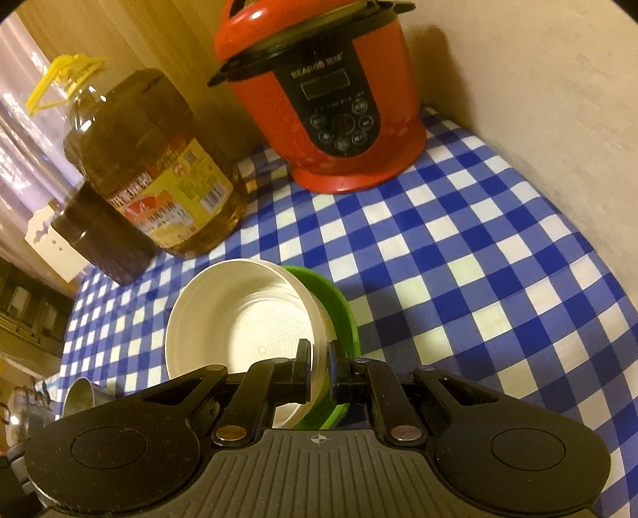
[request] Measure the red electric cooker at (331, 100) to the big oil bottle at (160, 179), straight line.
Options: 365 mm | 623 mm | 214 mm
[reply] 214 mm
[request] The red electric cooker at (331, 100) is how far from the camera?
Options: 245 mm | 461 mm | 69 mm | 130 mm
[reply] 245 mm
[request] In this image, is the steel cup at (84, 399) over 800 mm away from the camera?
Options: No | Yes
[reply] No
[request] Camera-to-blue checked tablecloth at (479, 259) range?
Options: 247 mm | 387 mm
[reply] 247 mm
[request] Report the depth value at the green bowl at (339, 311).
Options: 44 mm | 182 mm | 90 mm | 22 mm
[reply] 182 mm
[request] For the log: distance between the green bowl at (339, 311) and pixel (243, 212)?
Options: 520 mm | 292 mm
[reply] 292 mm
